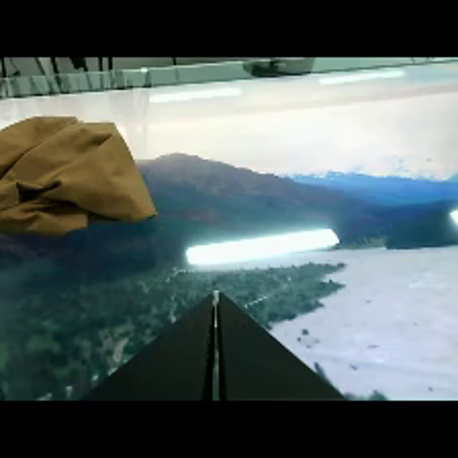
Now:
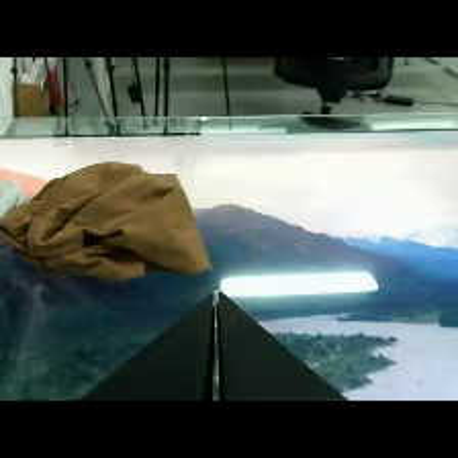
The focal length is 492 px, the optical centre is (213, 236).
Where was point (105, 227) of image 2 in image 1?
[41, 181]
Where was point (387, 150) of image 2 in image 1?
[330, 91]
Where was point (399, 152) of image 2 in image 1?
[342, 92]
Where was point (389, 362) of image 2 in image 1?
[339, 286]
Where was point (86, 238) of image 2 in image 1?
[22, 193]
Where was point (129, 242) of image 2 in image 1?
[68, 193]
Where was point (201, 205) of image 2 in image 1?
[146, 156]
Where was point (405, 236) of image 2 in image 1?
[351, 169]
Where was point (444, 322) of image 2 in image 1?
[390, 245]
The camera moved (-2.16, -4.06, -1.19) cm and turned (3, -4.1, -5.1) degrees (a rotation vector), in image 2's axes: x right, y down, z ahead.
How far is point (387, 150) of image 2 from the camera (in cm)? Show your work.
Match in image 1: (330, 91)
Lens distortion: small
Without the rotation = (330, 91) rotated by (-3, 4.1, 5.1) degrees = (378, 128)
Parallax in y = 128 - 150 = -22 px
Pixels from centre = 128 - 236 = -108 px
Depth = (focal length * move down - pixels from centre * move ahead) / parallax = (492 * (-4.06) - (-108) * (-1.19)) / (-22) = (-1997.52 - 128.52) / (-22) = -2126.04 / (-22) = 96.6 cm
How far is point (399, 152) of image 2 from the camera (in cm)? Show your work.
Match in image 1: (342, 92)
Lens distortion: small
Without the rotation = (342, 92) rotated by (-3, 4.1, 5.1) degrees = (390, 130)
Parallax in y = 130 - 152 = -22 px
Pixels from centre = 130 - 236 = -106 px
Depth = (focal length * move down - pixels from centre * move ahead) / parallax = (492 * (-4.06) - (-106) * (-1.19)) / (-22) = (-1997.52 - 126.14) / (-22) = -2123.66 / (-22) = 96.5 cm
